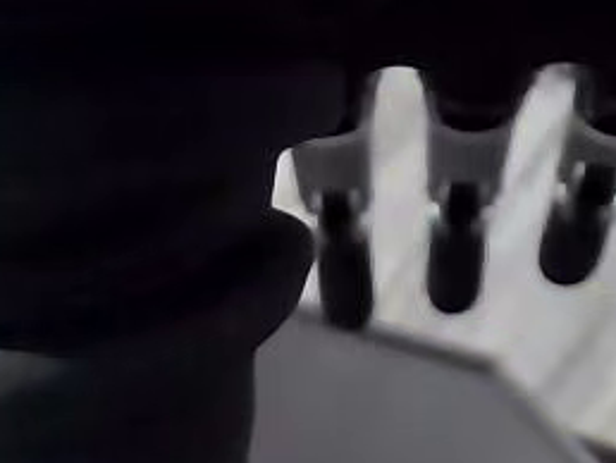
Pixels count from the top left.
Not the pixel distance, the real one: how far is the spot at pixel (3,235) from the spot at pixel (610,301)?
A. 77.0 centimetres
B. 118.9 centimetres
C. 32.3 centimetres
D. 49.9 centimetres
=> A.
How long would a straight line from the spot at pixel (435,96) to the spot at pixel (578,263) be?
A. 7.3 centimetres
B. 15.1 centimetres
=> A.
For this image, determine the depth of the spot at pixel (435,96).
A. 9.6 centimetres
B. 3.0 centimetres
C. 5.4 centimetres
=> A.
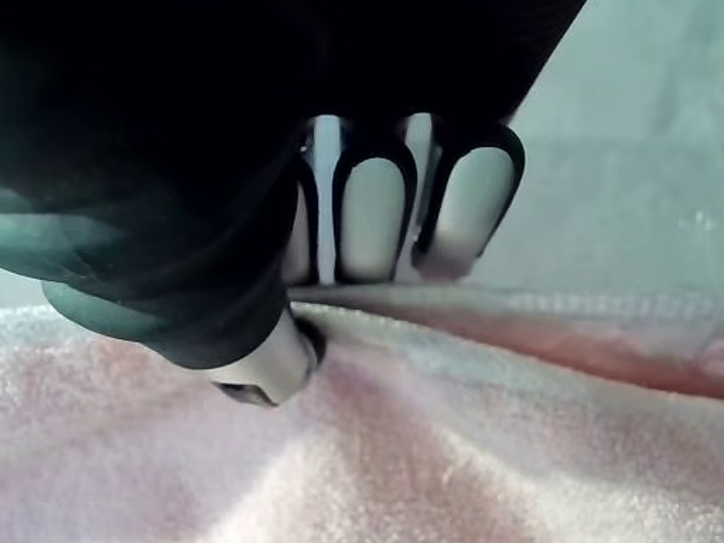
Not the pixel distance, the real one: how far is the spot at pixel (101,454) from the spot at pixel (57,522)? (Unit: centimeters)
=> 2.0 centimetres.
How long would a straight line from the spot at pixel (451,269) to the spot at pixel (505,263) be?
A. 26.2 centimetres
B. 56.4 centimetres
C. 12.2 centimetres
D. 5.7 centimetres
=> D.
For this image, determine the depth of the spot at pixel (57,522).
A. 2.7 centimetres
B. 4.2 centimetres
C. 9.9 centimetres
D. 6.5 centimetres
=> C.
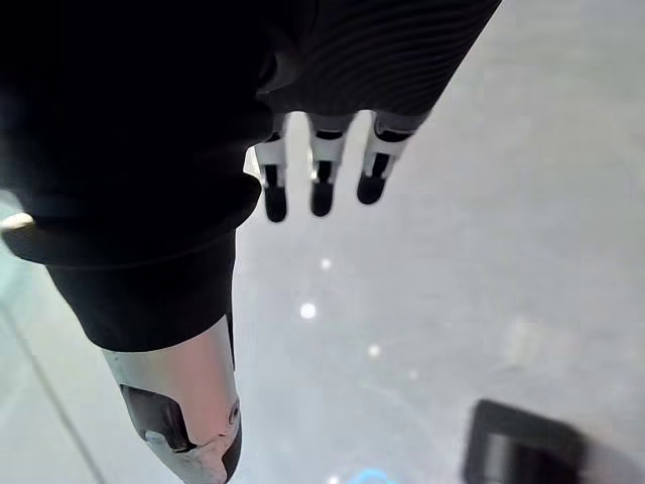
Not the pixel distance, the real one: how far is the spot at pixel (166,411) from the spot at pixel (198,288)?
A. 1.7 centimetres
B. 7.1 centimetres
C. 14.5 centimetres
D. 3.5 centimetres
=> D.
How long would a straight line from the spot at pixel (229,409) to the spot at pixel (383,111) be?
A. 9.2 centimetres
B. 14.8 centimetres
=> A.
For this image, determine the depth of the spot at pixel (166,411).
A. 7.2 centimetres
B. 3.4 centimetres
C. 32.3 centimetres
D. 15.3 centimetres
=> A.
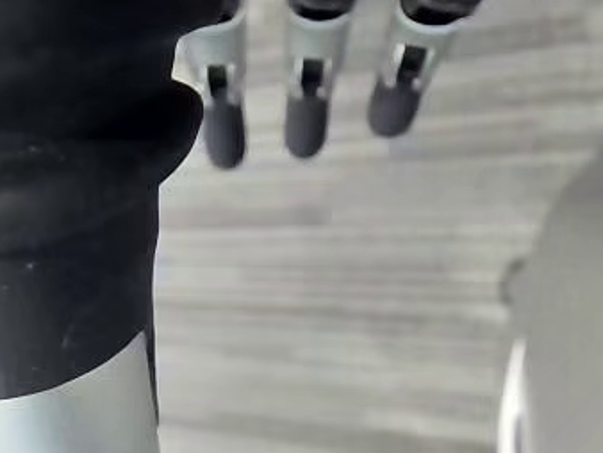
Not the pixel distance, the real one: how far is the spot at pixel (11,420) from the spot at pixel (63,275)? (Unit: centimeters)
=> 1.9 centimetres.
How long would a straight line from the spot at pixel (270,173) to the spot at pixel (329,259) be?
A. 13.3 centimetres
B. 6.8 centimetres
=> A.
For this image, determine the depth of the spot at pixel (329,259).
A. 33.5 centimetres
B. 66.9 centimetres
C. 16.8 centimetres
=> B.
